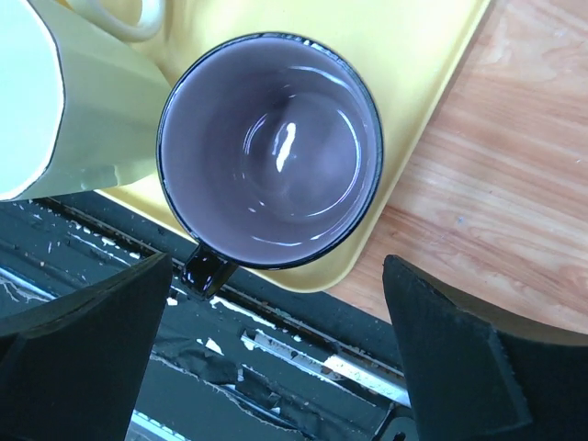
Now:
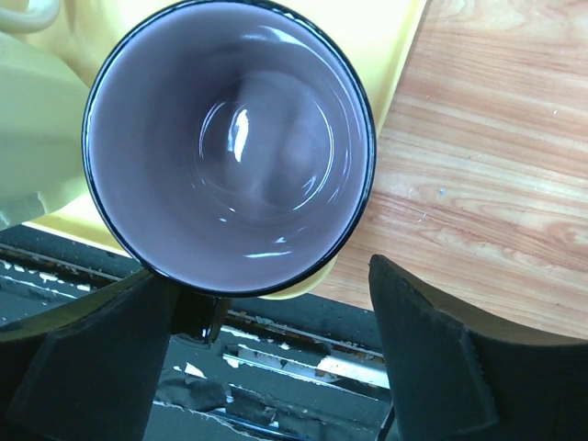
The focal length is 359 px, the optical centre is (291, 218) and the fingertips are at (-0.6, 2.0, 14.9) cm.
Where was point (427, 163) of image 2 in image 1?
[450, 192]
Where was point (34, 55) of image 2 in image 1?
[135, 58]
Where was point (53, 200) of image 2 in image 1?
[125, 175]
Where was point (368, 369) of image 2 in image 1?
[371, 375]
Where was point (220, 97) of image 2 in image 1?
[271, 109]
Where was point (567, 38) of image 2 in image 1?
out of view
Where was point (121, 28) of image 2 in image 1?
[204, 45]
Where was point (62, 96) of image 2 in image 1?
[149, 92]
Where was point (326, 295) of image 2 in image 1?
[341, 297]
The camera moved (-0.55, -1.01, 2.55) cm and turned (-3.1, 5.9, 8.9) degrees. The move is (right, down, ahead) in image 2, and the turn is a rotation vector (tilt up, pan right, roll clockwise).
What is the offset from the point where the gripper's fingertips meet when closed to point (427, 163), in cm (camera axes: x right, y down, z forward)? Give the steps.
In image 1: (450, 192)
Lens distortion: small
Without the rotation = (450, 192) rotated by (3.1, -5.9, -8.9) degrees = (402, 153)
Parallax in x = 402 - 427 = -25 px
Pixels from centre = 402 - 291 = 111 px
Depth = (focal length * move right - pixels from centre * move ahead) / parallax = (359 * (-0.55) - 111 * 2.55) / (-25) = (-197.45 - 283.05) / (-25) = -480.5 / (-25) = 19.2 cm
Right of the camera = (x - centre x) * depth / focal length = (427 - 291) * 19.2 / 359 = 7.3 cm
Down from the camera = (y - centre y) * depth / focal length = (163 - 218) * 19.2 / 359 = -2.9 cm
From the fingertips = (right, down, depth) - fingertips = (7.3, -2.9, 19.2) - (-0.6, 2.0, 14.9) = (7.9, -4.9, 4.3) cm
Would closing now pinch that exact spot? no
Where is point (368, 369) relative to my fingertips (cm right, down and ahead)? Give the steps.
In image 1: (371, 375)
Lens distortion: small
Without the rotation = (371, 375) rotated by (3.1, -5.9, -8.9) degrees = (353, 339)
Parallax in y = 339 - 369 = -30 px
Pixels from centre = 339 - 218 = 121 px
Depth = (focal length * move down - pixels from centre * move ahead) / parallax = (359 * (-1.01) - 121 * 2.55) / (-30) = (-362.59 - 308.55) / (-30) = -671.14 / (-30) = 22.4 cm
Right of the camera ≈ 4.9 cm
Down from the camera ≈ 9.6 cm
From the fingertips = (right, down, depth) - fingertips = (4.9, 9.6, 22.4) - (-0.6, 2.0, 14.9) = (5.5, 7.6, 7.5) cm
Would closing now pinch that exact spot? no
